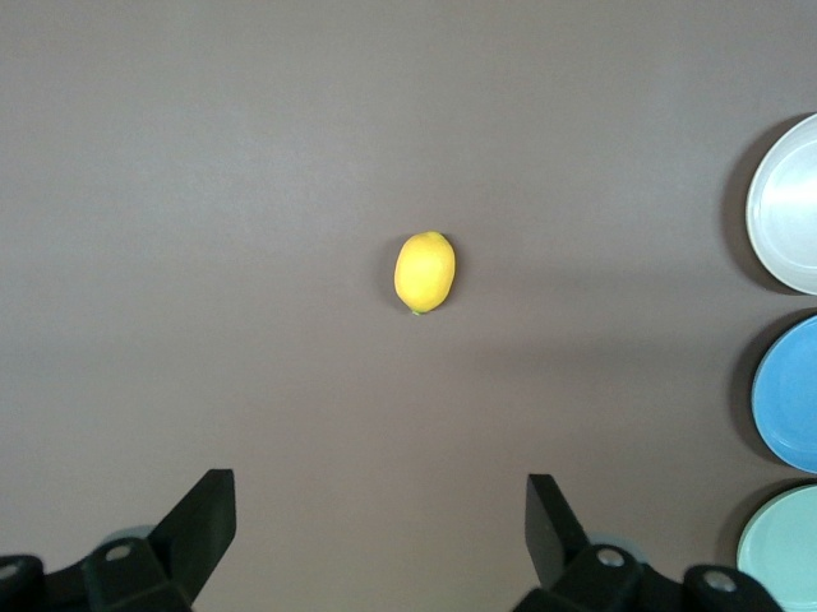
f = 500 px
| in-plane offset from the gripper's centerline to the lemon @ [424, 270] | Right: 2 centimetres; up: 7 centimetres |
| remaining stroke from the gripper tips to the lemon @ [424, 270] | 35 centimetres |
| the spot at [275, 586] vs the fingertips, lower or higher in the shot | Lower |
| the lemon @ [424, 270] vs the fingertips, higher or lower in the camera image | Higher |
